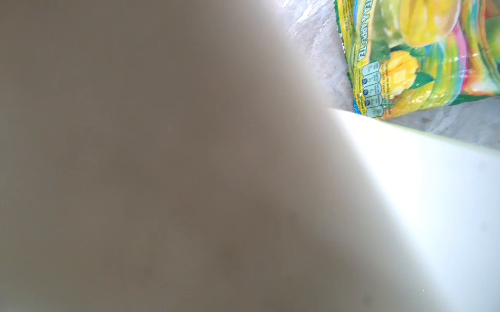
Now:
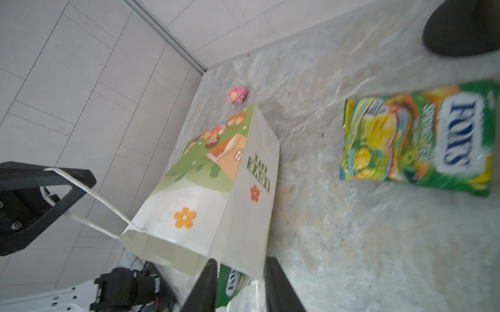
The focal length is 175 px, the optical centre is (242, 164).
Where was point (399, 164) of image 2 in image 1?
[487, 59]
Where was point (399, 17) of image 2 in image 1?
out of view
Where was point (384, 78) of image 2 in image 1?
out of view
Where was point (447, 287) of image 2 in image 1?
out of view
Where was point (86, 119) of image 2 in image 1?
out of view
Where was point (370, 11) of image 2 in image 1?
out of view
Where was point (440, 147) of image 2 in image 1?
out of view
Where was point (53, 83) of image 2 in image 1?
out of view
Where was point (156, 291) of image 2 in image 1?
out of view
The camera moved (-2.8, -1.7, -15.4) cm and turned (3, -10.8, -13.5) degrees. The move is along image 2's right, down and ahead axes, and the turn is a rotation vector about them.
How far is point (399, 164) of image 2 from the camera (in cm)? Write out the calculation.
Same point in image 1: (487, 59)
Lens distortion: small, but non-square pixels can throw off triangulation
Depth ≈ 23.6 cm
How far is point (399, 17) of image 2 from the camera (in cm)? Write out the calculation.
Same point in image 1: out of view, so can't triangulate
Depth ≈ 32.8 cm
